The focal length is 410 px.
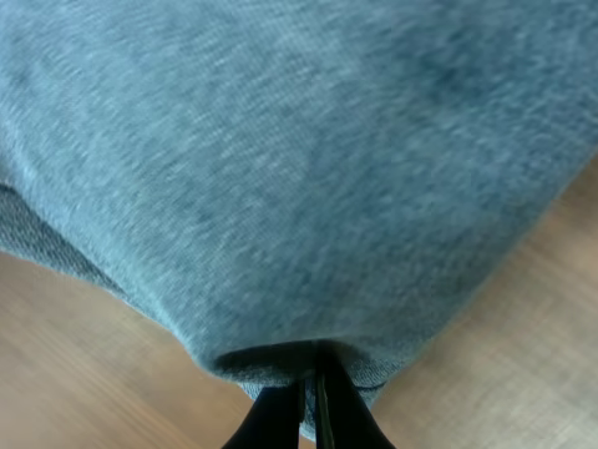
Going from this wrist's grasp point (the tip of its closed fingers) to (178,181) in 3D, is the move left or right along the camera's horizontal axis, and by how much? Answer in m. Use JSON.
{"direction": "left", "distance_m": 0.033}

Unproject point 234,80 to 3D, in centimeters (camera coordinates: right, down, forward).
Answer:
(-1.4, -3.2, 9.1)

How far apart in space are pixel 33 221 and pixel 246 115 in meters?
0.096

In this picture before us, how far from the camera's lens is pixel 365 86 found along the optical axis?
80 mm

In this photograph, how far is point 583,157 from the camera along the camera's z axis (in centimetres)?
7.2

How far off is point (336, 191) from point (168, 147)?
46 mm

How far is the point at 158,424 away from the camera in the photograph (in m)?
0.158

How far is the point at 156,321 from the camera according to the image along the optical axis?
0.135 m

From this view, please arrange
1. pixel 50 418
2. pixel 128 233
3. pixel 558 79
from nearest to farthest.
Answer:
pixel 558 79, pixel 128 233, pixel 50 418

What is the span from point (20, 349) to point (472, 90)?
0.687ft

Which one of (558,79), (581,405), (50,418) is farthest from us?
(50,418)

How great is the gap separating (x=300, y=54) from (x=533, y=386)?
9.1cm

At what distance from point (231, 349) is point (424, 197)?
2.58 inches

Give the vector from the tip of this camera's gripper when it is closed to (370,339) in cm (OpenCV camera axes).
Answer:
(1.5, -0.7, 0.2)

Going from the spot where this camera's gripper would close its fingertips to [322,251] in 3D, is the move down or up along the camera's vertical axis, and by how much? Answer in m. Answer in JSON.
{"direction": "up", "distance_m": 0.028}

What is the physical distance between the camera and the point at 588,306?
0.268 ft

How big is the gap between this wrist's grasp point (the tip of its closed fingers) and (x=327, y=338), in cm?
0.9

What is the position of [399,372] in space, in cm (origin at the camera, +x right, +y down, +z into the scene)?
(2.6, 3.9, 10.5)

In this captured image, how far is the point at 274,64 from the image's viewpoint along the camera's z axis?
3.39 inches

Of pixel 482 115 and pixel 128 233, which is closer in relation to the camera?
pixel 482 115

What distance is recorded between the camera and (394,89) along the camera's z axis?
7.8 cm

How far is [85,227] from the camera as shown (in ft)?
0.406

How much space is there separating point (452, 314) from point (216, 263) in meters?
0.060

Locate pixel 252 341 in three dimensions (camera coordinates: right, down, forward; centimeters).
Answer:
(-1.2, 3.1, 10.8)

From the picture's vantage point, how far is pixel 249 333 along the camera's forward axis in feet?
0.353

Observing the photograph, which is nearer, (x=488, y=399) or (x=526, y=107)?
(x=526, y=107)

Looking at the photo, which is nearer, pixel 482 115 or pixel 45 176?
pixel 482 115
